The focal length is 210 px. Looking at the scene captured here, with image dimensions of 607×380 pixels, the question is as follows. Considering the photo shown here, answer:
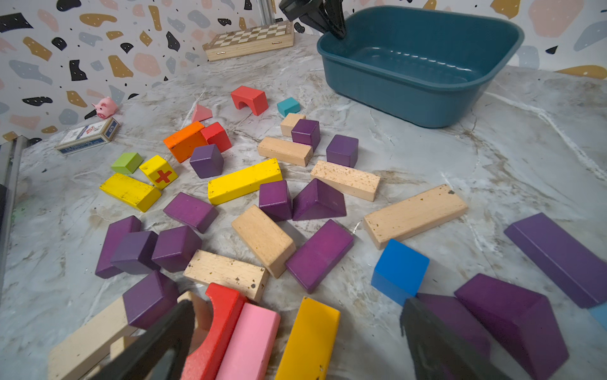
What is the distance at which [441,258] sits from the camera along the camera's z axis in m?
0.182

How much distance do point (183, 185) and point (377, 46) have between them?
410 mm

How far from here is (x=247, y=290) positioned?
0.177m

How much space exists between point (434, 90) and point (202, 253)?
0.964ft

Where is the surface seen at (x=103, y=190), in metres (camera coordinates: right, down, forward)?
(-0.271, 0.002, 0.294)

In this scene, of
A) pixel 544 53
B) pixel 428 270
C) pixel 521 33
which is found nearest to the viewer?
pixel 428 270

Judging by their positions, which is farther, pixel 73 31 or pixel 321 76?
pixel 73 31

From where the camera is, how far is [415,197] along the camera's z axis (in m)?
0.205

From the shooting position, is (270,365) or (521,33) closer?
(270,365)

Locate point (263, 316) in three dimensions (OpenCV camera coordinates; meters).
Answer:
(-0.027, 0.089, 0.160)

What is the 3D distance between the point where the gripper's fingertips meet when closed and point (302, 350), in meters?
0.071

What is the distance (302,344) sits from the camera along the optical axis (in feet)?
0.480

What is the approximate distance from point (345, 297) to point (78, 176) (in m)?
0.448

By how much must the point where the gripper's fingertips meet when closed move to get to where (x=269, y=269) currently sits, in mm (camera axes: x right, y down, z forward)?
(-25, 11, 81)

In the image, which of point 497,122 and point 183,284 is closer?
point 183,284

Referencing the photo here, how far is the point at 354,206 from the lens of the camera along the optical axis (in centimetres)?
22.9

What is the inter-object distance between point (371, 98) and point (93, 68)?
2.178ft

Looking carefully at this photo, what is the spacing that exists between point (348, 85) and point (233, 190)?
0.226m

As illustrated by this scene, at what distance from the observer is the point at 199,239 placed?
0.733 ft

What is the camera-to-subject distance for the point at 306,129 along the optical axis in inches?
10.88

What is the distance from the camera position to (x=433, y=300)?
0.158m

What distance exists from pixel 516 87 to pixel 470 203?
0.237 metres

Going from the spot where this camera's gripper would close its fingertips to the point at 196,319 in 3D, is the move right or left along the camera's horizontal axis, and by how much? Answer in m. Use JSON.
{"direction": "left", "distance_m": 0.075}

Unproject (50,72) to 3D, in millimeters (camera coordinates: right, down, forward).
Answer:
(-563, -244, 480)

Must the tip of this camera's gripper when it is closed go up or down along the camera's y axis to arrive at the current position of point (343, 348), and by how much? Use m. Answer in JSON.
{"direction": "down", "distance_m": 0.057}

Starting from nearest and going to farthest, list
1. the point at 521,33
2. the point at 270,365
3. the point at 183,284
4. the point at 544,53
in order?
the point at 270,365, the point at 183,284, the point at 521,33, the point at 544,53

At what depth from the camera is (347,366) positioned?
147 millimetres
